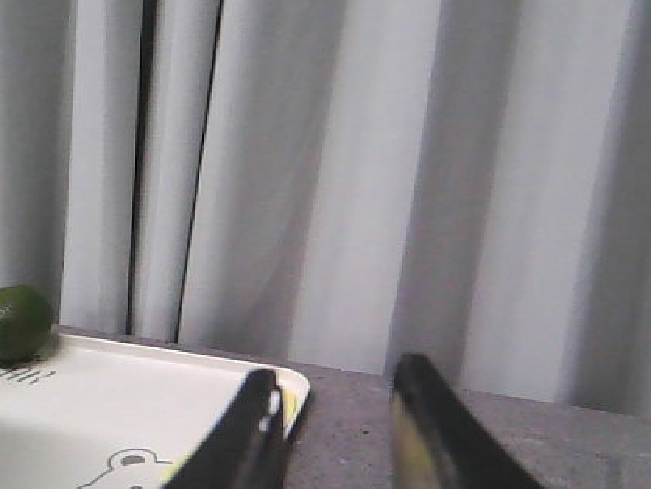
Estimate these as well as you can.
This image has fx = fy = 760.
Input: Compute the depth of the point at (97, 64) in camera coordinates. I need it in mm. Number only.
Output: 734
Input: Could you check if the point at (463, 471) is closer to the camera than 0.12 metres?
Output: Yes
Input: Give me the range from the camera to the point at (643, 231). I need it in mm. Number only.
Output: 727
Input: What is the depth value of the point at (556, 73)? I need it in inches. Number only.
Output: 27.2
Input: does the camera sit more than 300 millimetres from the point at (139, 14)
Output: Yes
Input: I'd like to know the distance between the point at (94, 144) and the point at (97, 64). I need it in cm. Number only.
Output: 7.7
